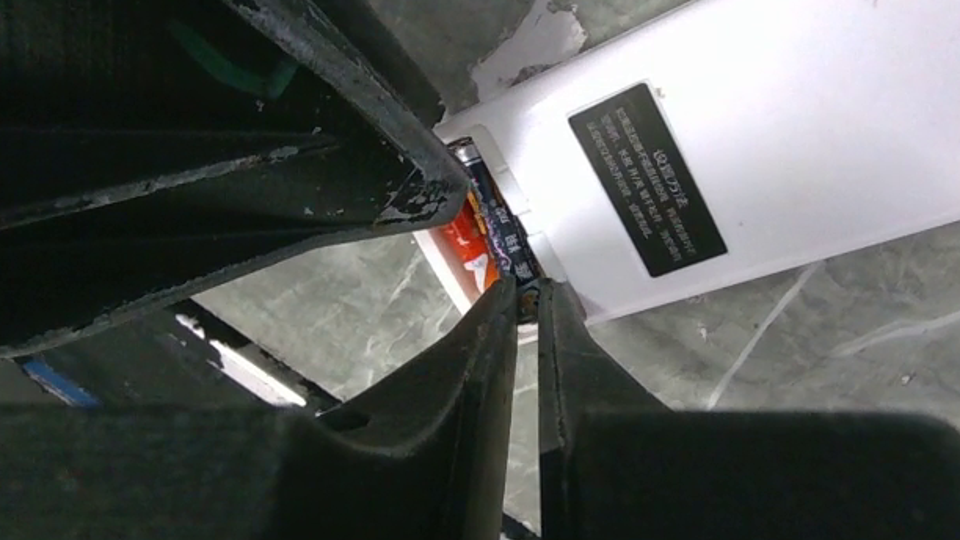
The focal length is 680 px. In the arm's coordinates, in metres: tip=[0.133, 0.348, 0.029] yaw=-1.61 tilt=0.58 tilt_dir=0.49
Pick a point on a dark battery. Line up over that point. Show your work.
Dark battery: pixel (505, 236)
Spot straight below the gripper: (553, 259)
Error right in the image ≈ -0.006 m
Error up in the image ≈ 0.013 m
Image right, in the arm's axes = (cos(yaw), sin(yaw)) = (cos(-1.61), sin(-1.61)) = (-0.039, -0.999)
Image up, in the arm's axes = (-sin(yaw), cos(yaw)) = (0.999, -0.039)
Move = error right * image right + error up * image up = -0.006 * (-0.039, -0.999) + 0.013 * (0.999, -0.039) = (0.013, 0.005) m
New position = tip + move = (0.133, 0.348) + (0.013, 0.005) = (0.146, 0.353) m
Distance to move = sqrt(0.013^2 + 0.005^2) = 0.014 m
Lined up already (within 0.02 m)? 0.014 < 0.02, so yes
